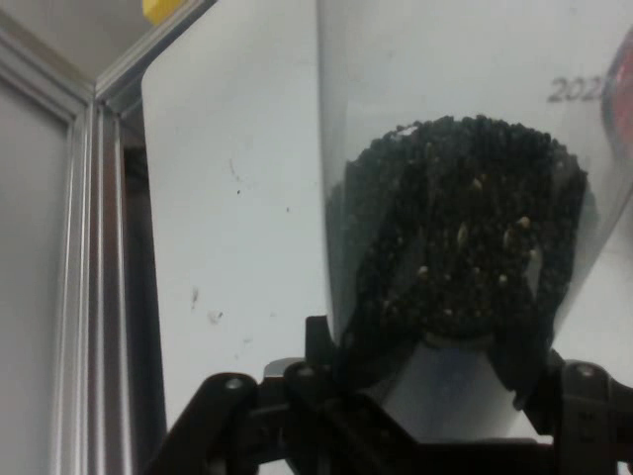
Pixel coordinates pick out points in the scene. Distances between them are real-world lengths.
Calculate the distance from the point at x=82, y=347 to the point at x=314, y=102.
337 millimeters
Find the distance between the point at x=15, y=27 and the camera.
848 millimeters
Which object, the point at x=12, y=408 or the point at x=32, y=287, has more distance to the camera?
the point at x=32, y=287
What's the distance to the point at x=82, y=347 from the camera position?
603 millimeters
Which has more distance from the camera: the point at x=314, y=102 or the point at x=191, y=118?
the point at x=191, y=118
depth of the point at x=92, y=403
558 millimeters
how far is the point at x=12, y=408 from the point at x=191, y=118 in real life
326 millimeters
